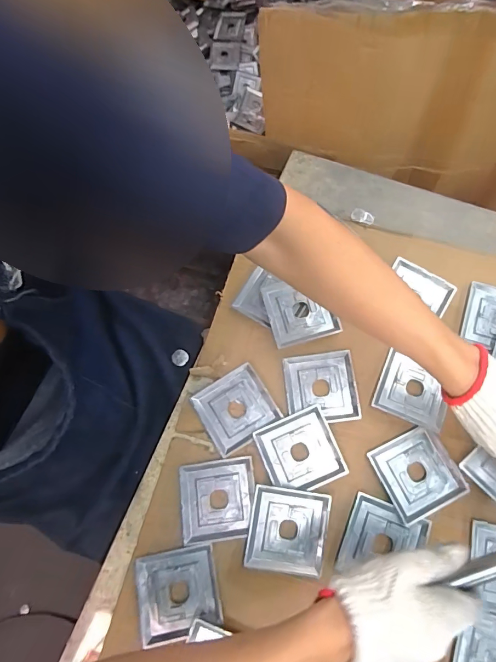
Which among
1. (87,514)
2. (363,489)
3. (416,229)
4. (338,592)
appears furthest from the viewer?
(416,229)

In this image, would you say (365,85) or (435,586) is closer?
(435,586)

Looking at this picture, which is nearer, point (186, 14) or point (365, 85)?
point (365, 85)

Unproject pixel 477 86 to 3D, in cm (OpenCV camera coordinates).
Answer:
(33.9, -35.7, 54.5)

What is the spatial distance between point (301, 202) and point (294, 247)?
0.04 meters

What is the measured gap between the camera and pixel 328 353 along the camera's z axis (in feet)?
1.63

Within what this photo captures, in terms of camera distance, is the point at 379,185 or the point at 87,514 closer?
the point at 87,514

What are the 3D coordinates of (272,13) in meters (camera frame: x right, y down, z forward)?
(0.037, -0.447, 0.553)

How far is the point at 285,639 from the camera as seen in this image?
11.54 inches

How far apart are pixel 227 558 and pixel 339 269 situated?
350mm

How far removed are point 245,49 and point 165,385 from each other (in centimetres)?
117.9

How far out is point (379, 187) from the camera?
1.882 ft

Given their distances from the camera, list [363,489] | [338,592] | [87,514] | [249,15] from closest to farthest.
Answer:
[338,592]
[363,489]
[87,514]
[249,15]

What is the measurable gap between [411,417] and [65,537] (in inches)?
18.61

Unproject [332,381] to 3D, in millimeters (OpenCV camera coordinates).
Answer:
(112, 68, 486)

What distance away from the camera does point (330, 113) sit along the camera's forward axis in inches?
25.31

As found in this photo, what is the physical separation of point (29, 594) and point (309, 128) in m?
1.34

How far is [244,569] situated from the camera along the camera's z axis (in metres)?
0.42

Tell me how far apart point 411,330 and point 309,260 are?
108mm

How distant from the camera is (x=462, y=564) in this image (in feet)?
1.04

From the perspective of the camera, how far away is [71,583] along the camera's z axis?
110.9 centimetres

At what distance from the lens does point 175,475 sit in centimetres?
47.5

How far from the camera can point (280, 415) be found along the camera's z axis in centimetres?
47.6
